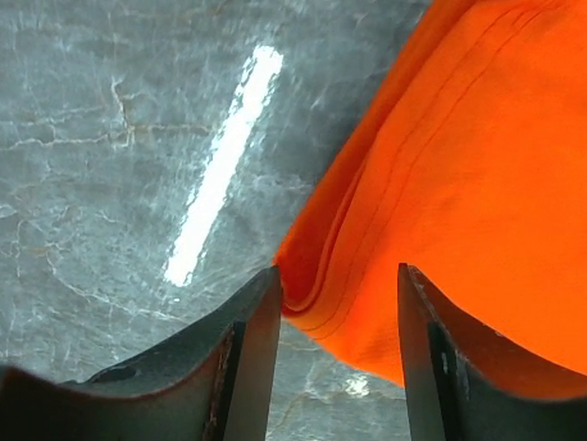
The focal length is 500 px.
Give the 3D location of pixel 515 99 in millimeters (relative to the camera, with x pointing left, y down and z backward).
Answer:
(-67, -36, -145)

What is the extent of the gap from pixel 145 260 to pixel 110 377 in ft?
0.362

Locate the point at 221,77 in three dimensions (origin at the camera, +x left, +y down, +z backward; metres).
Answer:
(0.022, -0.044, -0.158)

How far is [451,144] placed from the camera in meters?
0.152

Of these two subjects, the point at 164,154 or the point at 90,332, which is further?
the point at 90,332

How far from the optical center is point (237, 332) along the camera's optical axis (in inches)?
3.78

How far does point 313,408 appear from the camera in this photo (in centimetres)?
19.4

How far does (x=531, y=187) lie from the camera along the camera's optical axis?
0.154 metres

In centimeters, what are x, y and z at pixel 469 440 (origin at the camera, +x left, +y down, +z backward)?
(-2.3, 2.9, -6.5)

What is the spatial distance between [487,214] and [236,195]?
8.3 cm

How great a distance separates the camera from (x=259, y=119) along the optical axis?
0.529 ft

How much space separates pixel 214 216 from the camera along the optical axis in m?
0.174

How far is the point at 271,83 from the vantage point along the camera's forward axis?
0.516 feet

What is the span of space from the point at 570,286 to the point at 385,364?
0.070 meters

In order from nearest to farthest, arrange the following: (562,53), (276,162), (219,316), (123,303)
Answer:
1. (219,316)
2. (562,53)
3. (276,162)
4. (123,303)

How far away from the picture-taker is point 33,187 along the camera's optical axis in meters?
0.178

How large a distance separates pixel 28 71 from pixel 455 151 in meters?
0.137

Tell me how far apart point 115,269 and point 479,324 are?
133mm

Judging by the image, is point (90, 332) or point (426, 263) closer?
point (426, 263)

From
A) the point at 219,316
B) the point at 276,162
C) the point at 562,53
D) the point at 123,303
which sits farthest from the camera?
the point at 123,303

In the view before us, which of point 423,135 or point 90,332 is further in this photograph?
point 90,332

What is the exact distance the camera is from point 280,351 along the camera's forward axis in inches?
7.37

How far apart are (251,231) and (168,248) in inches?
1.19
